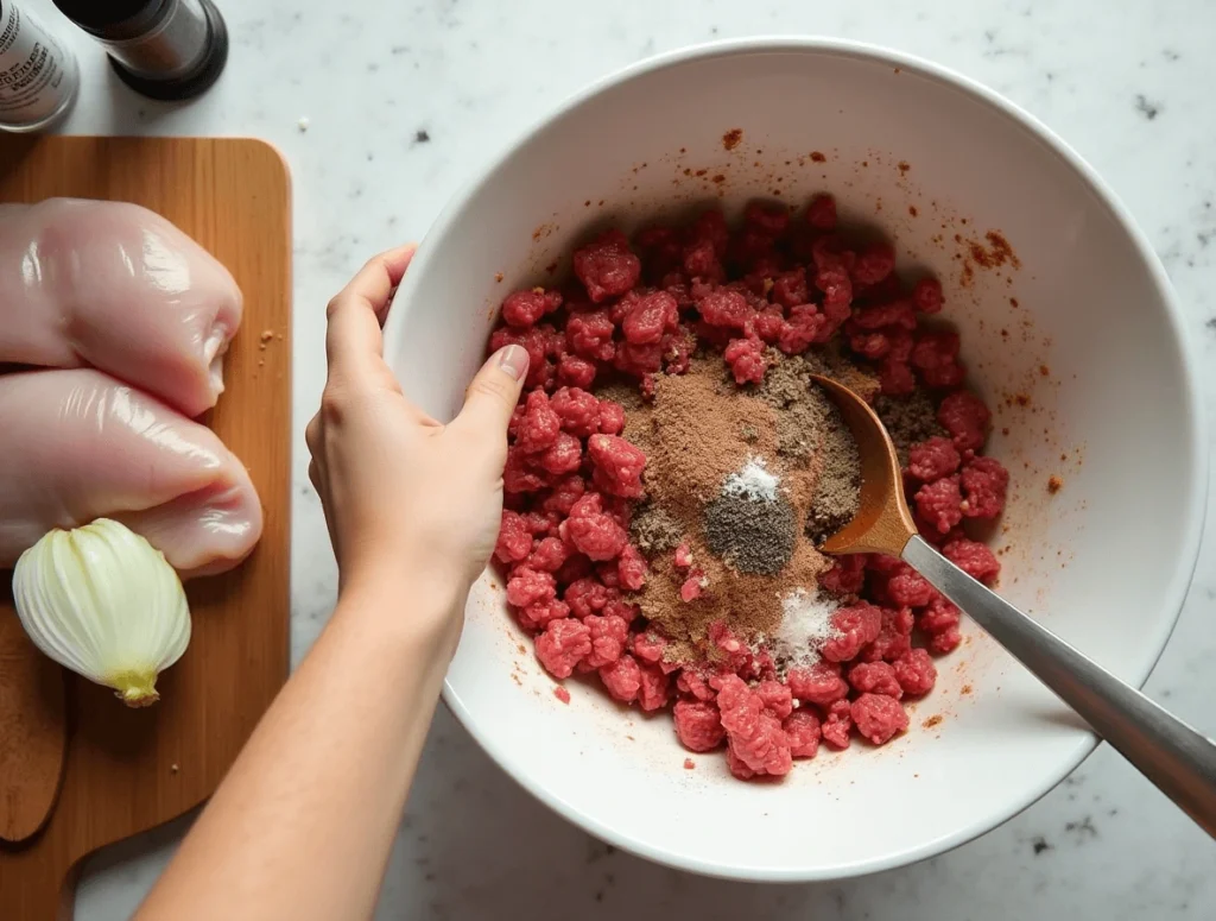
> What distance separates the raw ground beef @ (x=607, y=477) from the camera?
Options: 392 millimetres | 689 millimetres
689 millimetres
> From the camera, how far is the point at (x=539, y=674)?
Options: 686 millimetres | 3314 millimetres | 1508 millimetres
686 millimetres
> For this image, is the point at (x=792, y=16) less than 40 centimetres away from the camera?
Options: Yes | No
No
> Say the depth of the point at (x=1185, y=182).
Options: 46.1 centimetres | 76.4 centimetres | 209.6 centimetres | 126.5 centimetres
76.4 centimetres
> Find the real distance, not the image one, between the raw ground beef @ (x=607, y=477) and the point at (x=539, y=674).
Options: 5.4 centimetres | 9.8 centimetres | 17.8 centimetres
9.8 centimetres
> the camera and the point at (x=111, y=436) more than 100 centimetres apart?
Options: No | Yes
No
